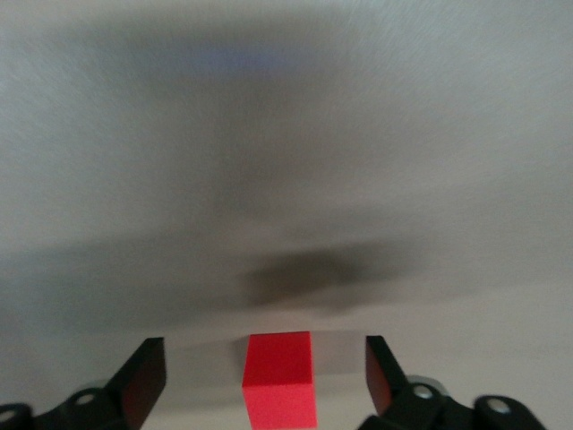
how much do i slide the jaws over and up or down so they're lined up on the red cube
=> Right by 1 centimetre and down by 2 centimetres.
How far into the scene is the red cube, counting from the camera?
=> Approx. 17 centimetres.
